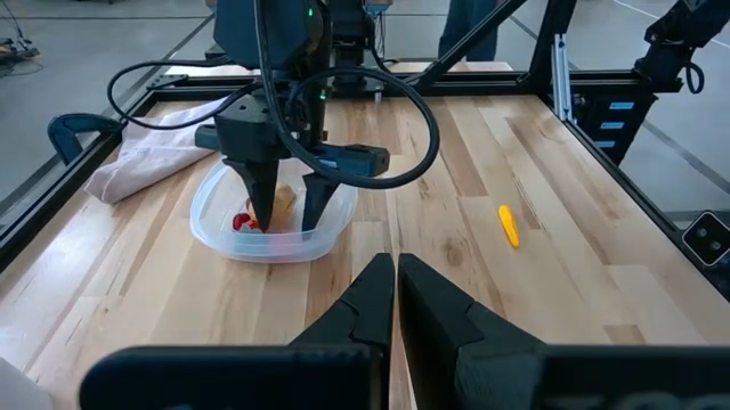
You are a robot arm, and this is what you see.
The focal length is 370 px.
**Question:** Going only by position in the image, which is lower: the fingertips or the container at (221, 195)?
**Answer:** the fingertips

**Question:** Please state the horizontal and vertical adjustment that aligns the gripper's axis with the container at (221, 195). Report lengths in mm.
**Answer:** 195 millimetres left and 87 millimetres down

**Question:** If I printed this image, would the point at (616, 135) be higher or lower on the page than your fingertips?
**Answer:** higher

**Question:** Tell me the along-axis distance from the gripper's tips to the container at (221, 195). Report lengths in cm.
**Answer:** 34.4 centimetres

